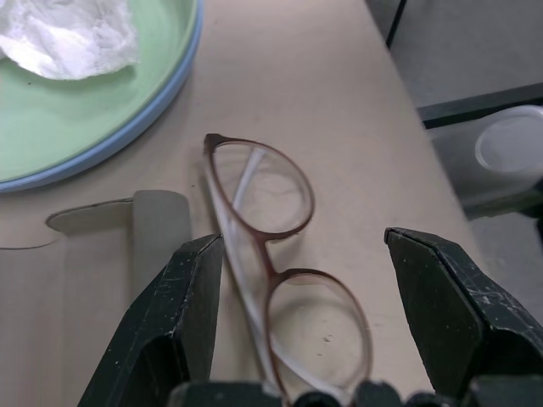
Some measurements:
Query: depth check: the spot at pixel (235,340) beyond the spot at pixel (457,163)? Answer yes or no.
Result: no
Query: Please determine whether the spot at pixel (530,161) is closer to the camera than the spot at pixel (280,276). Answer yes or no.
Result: no
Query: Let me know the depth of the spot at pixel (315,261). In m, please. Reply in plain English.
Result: The spot at pixel (315,261) sits about 0.140 metres away.
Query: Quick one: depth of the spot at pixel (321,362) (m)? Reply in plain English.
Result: Roughly 0.126 metres from the viewpoint.
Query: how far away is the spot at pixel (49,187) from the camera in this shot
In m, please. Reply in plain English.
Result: Its depth is about 0.157 metres.
